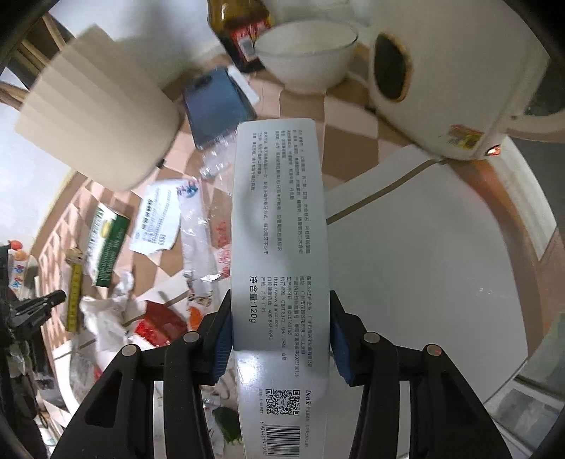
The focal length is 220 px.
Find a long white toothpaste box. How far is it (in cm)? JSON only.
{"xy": [279, 254], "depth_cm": 10.2}
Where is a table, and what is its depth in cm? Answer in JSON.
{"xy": [406, 247], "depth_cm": 12.8}
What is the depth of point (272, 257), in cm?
10.2
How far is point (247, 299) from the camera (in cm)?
9.8
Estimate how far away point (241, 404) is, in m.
0.085
